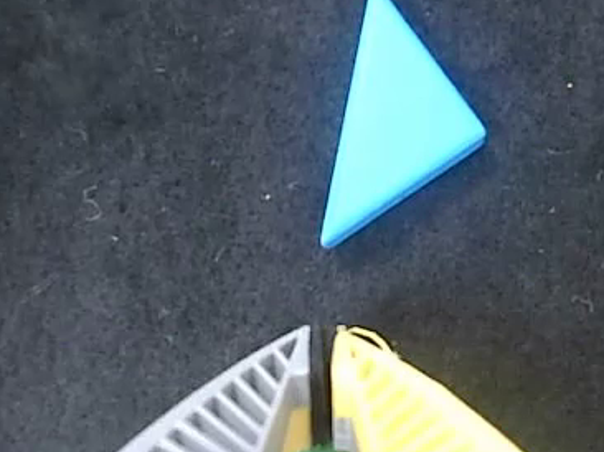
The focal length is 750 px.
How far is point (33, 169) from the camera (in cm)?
14.0
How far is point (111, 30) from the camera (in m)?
0.141
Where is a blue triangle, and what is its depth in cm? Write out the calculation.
Pixel: (396, 122)
Edges: (344, 114), (483, 141)
Span in the image = √((483 − 344)² + (141 − 114)²) = 142 px
Real span ≈ 2.4 cm
Depth = focal length × real span / span in the image = 750 × 2.4 / 142 = 12.7 cm
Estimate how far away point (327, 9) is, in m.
0.138
